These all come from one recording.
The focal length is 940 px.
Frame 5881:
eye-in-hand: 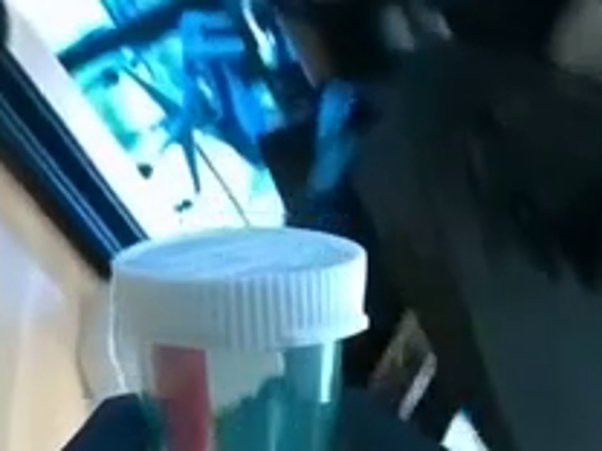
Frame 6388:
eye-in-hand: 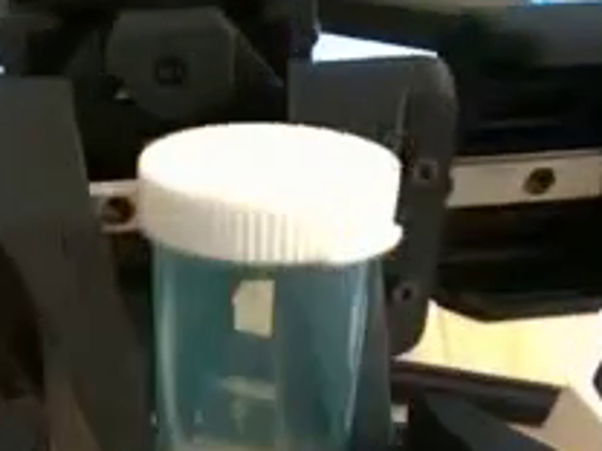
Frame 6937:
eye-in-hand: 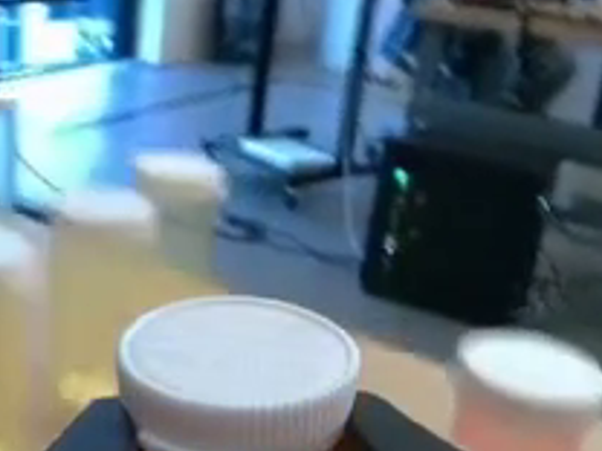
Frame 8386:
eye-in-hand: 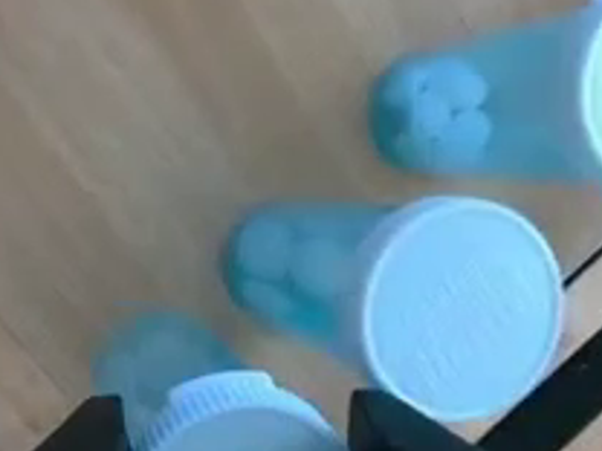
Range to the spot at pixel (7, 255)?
6.0in.

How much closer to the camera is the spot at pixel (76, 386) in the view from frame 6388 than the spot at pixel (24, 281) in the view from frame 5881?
17.1in.

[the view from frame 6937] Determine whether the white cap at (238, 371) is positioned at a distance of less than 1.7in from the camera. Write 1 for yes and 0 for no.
0

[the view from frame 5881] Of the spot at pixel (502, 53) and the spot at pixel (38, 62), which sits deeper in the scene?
The spot at pixel (38, 62).

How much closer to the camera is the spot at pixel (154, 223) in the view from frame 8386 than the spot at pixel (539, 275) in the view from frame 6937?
117.4in.

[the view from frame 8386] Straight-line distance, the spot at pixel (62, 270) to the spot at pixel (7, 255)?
0.4in.

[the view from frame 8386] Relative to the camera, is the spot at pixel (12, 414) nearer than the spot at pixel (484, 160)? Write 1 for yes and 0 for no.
0

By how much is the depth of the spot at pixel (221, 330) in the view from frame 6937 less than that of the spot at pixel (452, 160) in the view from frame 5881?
2.9in.

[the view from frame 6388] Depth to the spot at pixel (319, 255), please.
3.6in.

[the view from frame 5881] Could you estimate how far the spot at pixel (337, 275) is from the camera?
3.7in.

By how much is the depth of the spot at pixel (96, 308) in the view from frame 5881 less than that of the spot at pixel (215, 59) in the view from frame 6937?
172.7in.

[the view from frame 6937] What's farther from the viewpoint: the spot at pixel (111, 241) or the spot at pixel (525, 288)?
The spot at pixel (525, 288).

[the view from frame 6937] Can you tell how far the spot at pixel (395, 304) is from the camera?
111.5in.

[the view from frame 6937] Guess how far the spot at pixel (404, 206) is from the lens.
110.5in.

